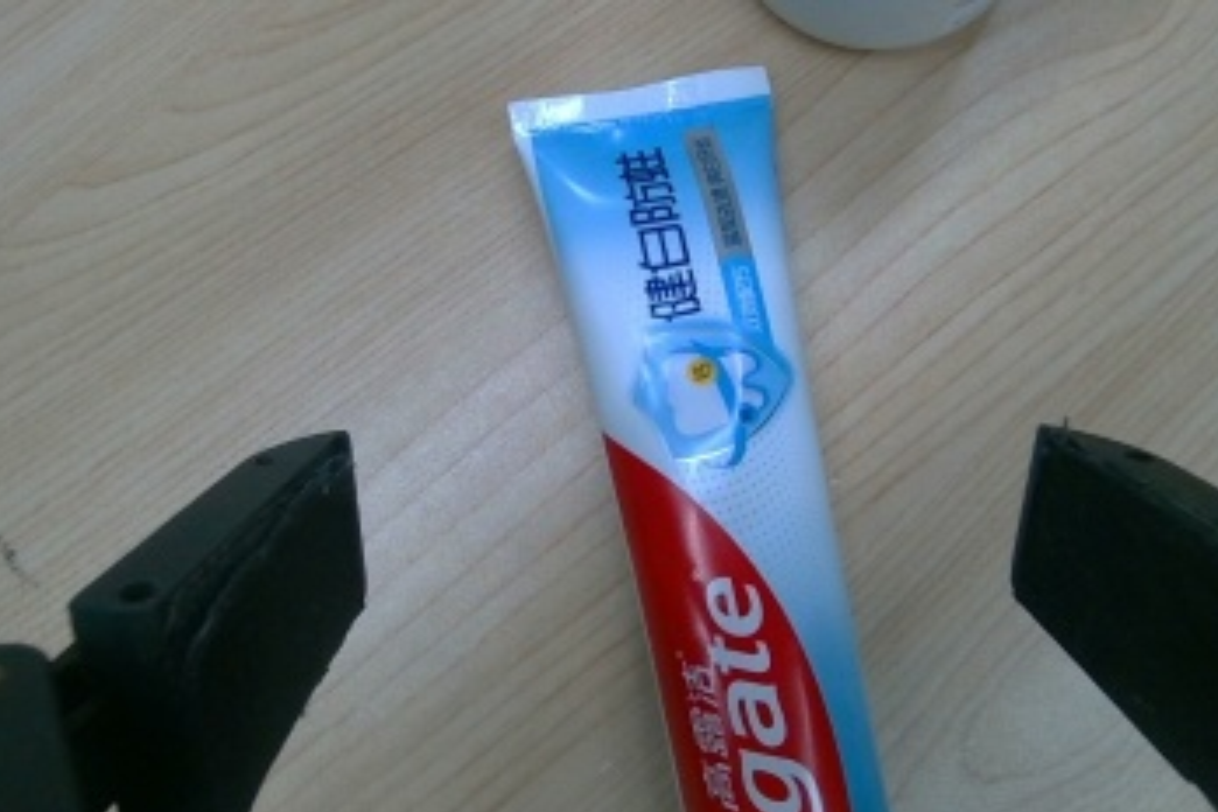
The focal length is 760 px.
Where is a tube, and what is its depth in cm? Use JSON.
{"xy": [722, 474], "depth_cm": 14.2}
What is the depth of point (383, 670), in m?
0.170
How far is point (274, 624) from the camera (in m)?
0.075
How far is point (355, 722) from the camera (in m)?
0.169
